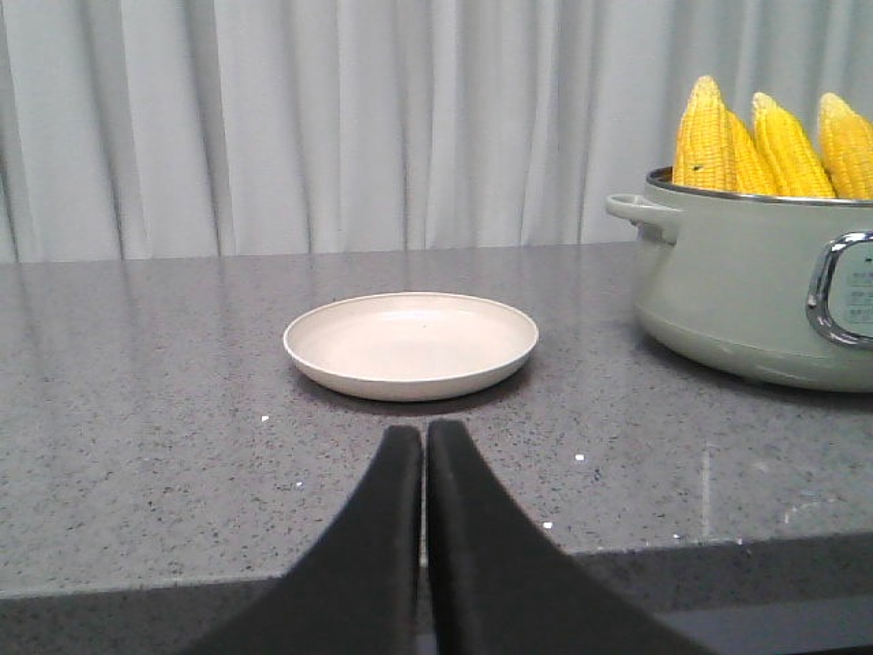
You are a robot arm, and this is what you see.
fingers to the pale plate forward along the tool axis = 16 inches
